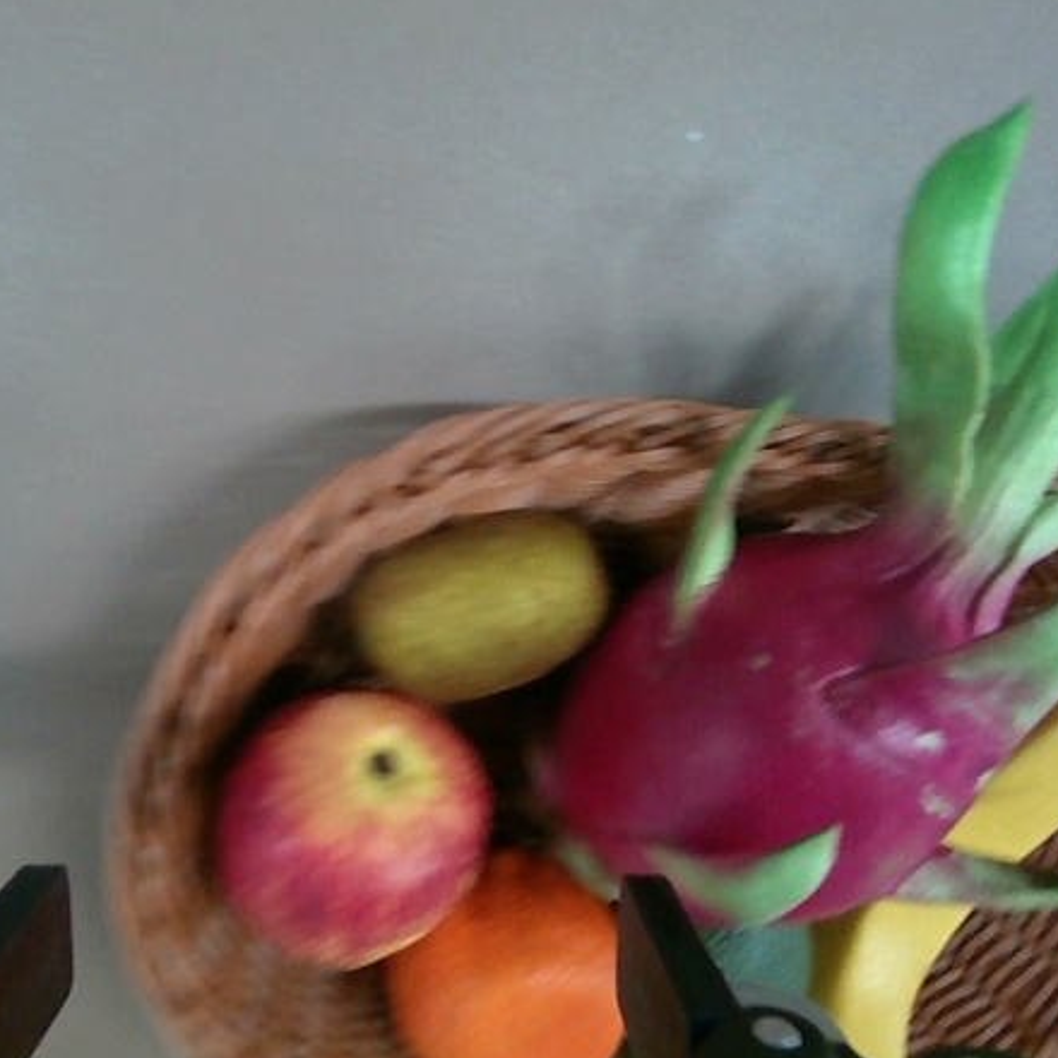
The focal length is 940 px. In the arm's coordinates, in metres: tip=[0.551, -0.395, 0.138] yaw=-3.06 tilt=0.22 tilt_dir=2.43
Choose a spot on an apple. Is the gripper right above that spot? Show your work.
Apple: pixel (357, 799)
Going straight down, the gripper lands at: (317, 755)
Error right in the image ≈ 0.009 m
Error up in the image ≈ -0.010 m
Image right, in the arm's axes = (cos(yaw), sin(yaw)) = (cos(-3.06), sin(-3.06)) = (-0.997, -0.082)
Image up, in the arm's axes = (-sin(yaw), cos(yaw)) = (0.082, -0.997)
Move = error right · image right + error up · image up = 0.009 · (-0.997, -0.082) + (-0.010) · (0.082, -0.997) = (-0.010, 0.009) m
Target = tip + move = (0.551, -0.395) + (-0.010, 0.009) = (0.541, -0.386) m
Length of the move = √((-0.010)² + 0.009²) = 0.013 m
Lined up (within 0.02 m)? 0.013 < 0.02, so yes
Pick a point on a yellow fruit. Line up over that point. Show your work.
Yellow fruit: pixel (484, 602)
Going straight down, the gripper lands at: (317, 755)
Error right in the image ≈ 0.043 m
Error up in the image ≈ 0.037 m
Image right, in the arm's axes = (cos(yaw), sin(yaw)) = (cos(-3.06), sin(-3.06)) = (-0.997, -0.082)
Image up, in the arm's axes = (-sin(yaw), cos(yaw)) = (0.082, -0.997)
Move = error right · image right + error up · image up = 0.043 · (-0.997, -0.082) + 0.037 · (0.082, -0.997) = (-0.040, -0.040) m
Target = tip + move = (0.551, -0.395) + (-0.040, -0.040) = (0.511, -0.435) m
Length of the move = √((-0.040)² + (-0.040)²) = 0.057 m
Already lined up (within 0.02 m)? 0.057 ≥ 0.02, so no
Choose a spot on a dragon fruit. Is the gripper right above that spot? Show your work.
Dragon fruit: pixel (799, 703)
Going straight down, the gripper lands at: (317, 755)
Error right in the image ≈ 0.105 m
Error up in the image ≈ 0.020 m
Image right, in the arm's axes = (cos(yaw), sin(yaw)) = (cos(-3.06), sin(-3.06)) = (-0.997, -0.082)
Image up, in the arm's axes = (-sin(yaw), cos(yaw)) = (0.082, -0.997)
Move = error right · image right + error up · image up = 0.105 · (-0.997, -0.082) + 0.020 · (0.082, -0.997) = (-0.103, -0.029) m
Target = tip + move = (0.551, -0.395) + (-0.103, -0.029) = (0.448, -0.424) m
Length of the move = √((-0.103)² + (-0.029)²) = 0.107 m
Lined up (within 0.02 m)? 0.107 ≥ 0.02, so no
